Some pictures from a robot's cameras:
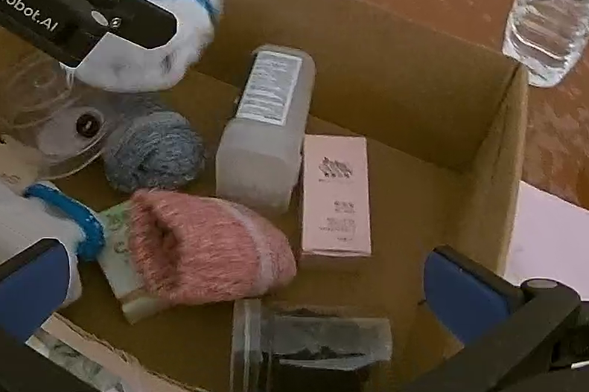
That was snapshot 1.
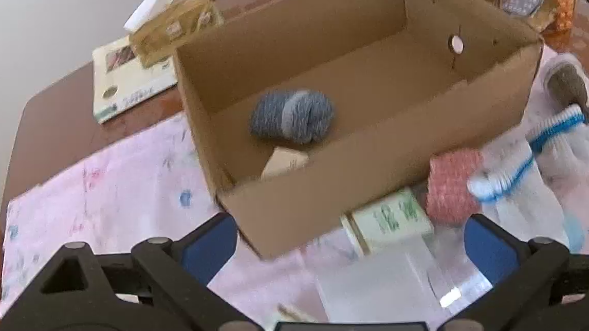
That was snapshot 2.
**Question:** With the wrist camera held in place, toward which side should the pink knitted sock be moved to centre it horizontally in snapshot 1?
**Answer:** right

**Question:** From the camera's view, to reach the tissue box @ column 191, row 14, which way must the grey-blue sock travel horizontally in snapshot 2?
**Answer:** left

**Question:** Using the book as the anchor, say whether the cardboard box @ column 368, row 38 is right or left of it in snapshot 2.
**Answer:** right

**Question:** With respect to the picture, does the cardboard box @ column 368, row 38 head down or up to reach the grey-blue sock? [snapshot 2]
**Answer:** down

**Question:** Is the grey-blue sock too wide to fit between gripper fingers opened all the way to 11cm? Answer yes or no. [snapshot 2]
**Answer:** no

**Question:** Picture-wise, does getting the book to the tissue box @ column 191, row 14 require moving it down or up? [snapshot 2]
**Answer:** up

